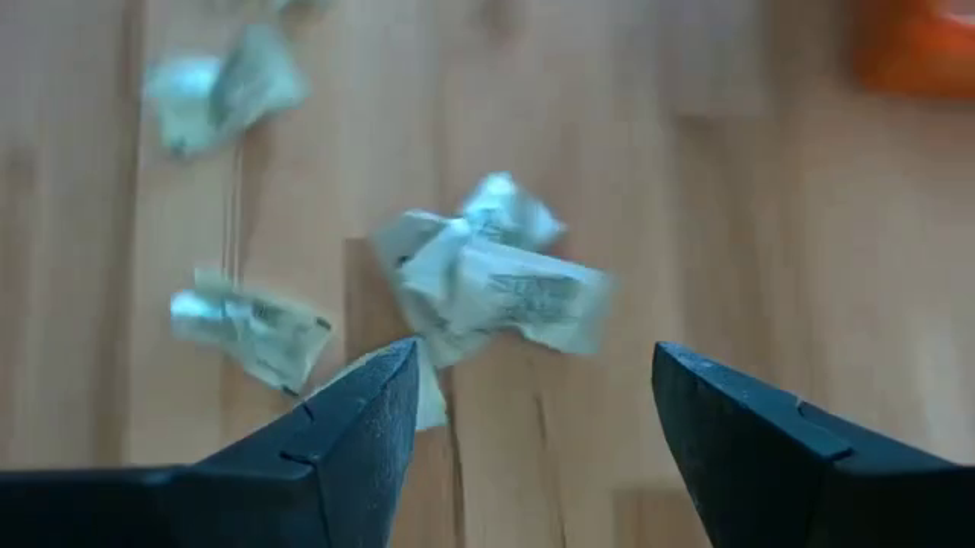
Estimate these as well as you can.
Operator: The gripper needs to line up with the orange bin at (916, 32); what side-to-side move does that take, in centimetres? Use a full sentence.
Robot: Seen from the wrist camera, the orange bin at (916, 32) is offset from the fingertips by 13.6 centimetres to the right.
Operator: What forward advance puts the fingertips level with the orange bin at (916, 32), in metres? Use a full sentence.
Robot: Looking down the gripper's axis, the fingertips are behind the orange bin at (916, 32) by 0.096 metres.
